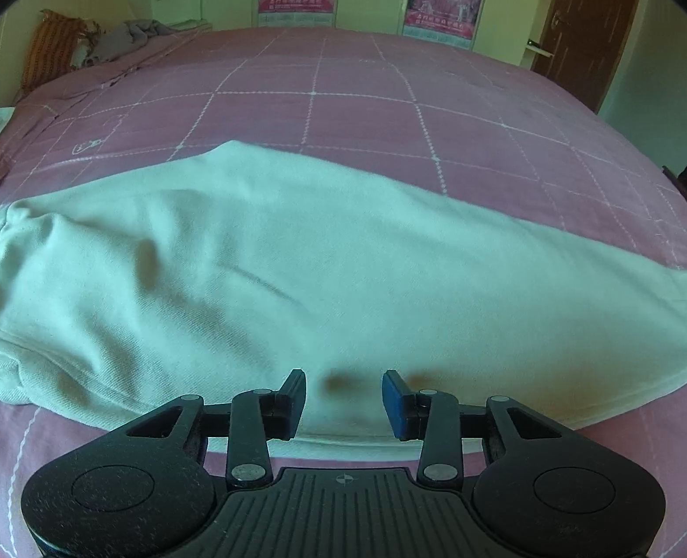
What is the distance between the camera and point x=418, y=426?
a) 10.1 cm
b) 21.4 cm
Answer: a
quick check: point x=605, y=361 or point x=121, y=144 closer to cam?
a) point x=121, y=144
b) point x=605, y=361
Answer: b
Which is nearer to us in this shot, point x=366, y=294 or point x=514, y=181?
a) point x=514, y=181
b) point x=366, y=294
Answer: b
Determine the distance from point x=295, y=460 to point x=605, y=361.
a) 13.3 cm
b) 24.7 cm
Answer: b
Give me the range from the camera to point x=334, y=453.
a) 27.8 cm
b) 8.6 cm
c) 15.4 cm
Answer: c
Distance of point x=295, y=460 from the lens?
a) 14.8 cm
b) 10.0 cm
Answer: a
